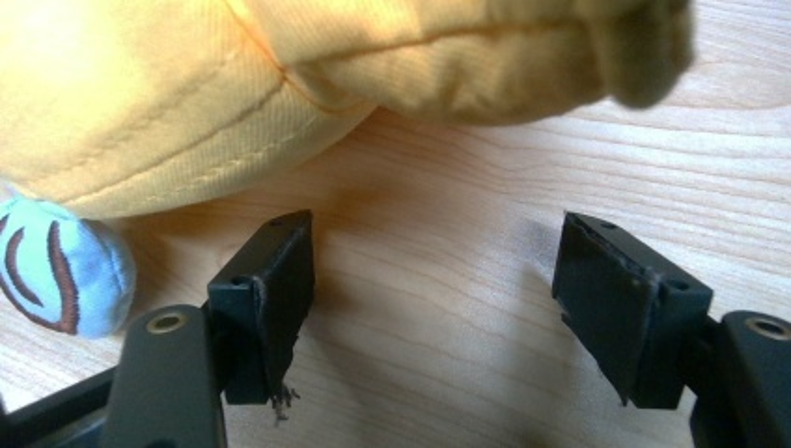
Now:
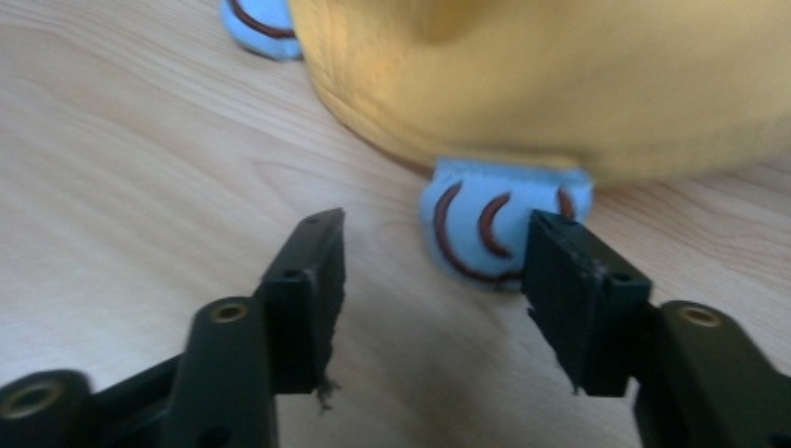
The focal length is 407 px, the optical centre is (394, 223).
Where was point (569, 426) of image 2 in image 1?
[321, 399]
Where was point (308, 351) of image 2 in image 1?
on the gripper
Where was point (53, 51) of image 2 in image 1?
out of view
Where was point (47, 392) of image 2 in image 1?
on the gripper
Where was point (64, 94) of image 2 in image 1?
out of view
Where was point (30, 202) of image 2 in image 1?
out of view
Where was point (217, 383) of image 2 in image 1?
on the gripper
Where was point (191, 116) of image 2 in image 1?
out of view
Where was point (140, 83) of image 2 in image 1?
out of view
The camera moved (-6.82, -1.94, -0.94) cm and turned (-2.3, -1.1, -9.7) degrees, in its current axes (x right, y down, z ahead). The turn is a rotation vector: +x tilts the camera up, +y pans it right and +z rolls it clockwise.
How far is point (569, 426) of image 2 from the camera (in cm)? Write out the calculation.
Same point in image 1: (321, 399)
Lens distortion: small
With the camera's turn undone = (321, 399) rotated by (2.3, 1.1, 9.7) degrees = (303, 366)
Disparity in x = 303 − 569 = -266 px
Pixels from centre = 303 − 394 = -91 px
Depth = (focal length × move right − pixels from centre × move ahead) ÷ disparity = (407 × (-6.82) − (-91) × (-0.94)) ÷ (-266) = (-2775.74 − 85.54) ÷ (-266) = -2861.28 ÷ (-266) = 10.8 cm
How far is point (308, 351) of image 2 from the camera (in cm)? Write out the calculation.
Same point in image 1: it moves with the camera, so can't triangulate
Estimated depth ≈ 7.2 cm
